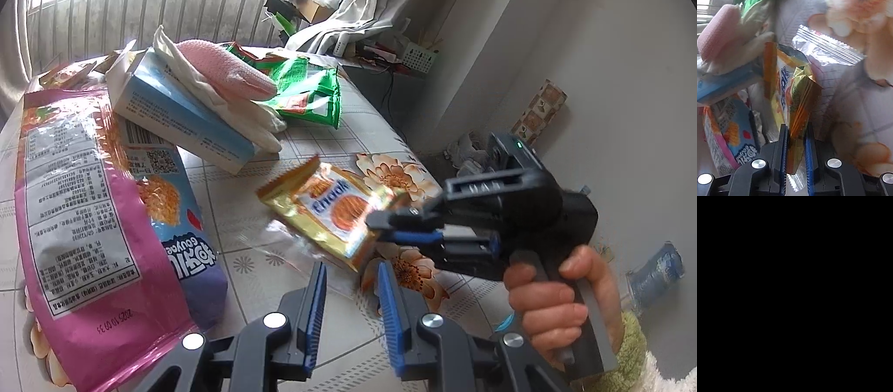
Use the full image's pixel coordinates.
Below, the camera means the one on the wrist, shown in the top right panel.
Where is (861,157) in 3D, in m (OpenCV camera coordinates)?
(0.040, 0.037, 0.098)

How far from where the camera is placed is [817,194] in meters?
0.067

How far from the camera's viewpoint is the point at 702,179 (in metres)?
0.066

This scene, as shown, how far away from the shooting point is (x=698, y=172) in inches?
49.50

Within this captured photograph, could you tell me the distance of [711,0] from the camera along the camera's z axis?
181.0cm

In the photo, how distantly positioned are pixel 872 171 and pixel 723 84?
21.9 centimetres

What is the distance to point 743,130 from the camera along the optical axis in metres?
0.251

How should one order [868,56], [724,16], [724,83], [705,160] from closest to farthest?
[868,56]
[724,16]
[724,83]
[705,160]

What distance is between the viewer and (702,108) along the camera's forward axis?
13.51 inches

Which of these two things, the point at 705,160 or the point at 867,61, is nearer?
the point at 867,61

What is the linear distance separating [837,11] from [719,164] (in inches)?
11.28

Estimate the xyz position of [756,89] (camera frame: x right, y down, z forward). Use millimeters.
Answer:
(-62, -14, 276)

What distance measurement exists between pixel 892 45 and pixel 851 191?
0.070 m

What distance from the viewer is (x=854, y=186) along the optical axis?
6.5cm

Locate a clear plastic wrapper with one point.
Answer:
(825, 47)

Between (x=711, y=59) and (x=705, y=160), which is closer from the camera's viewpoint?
(x=711, y=59)

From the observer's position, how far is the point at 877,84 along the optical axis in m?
0.087

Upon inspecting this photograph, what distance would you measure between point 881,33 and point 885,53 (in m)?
0.011
